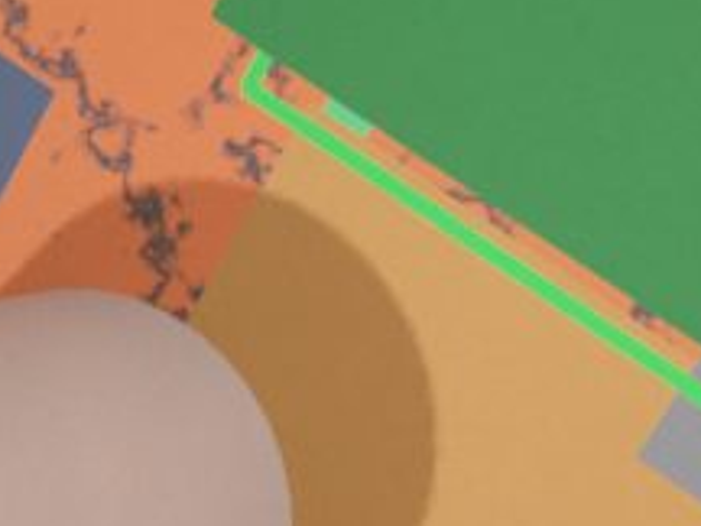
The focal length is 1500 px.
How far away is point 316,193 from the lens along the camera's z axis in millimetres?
285

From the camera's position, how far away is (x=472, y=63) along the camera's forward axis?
271 millimetres

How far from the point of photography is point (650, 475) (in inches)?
10.42

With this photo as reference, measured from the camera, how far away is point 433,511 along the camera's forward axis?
282 mm

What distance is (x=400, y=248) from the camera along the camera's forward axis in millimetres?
280

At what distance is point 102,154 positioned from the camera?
0.302 metres
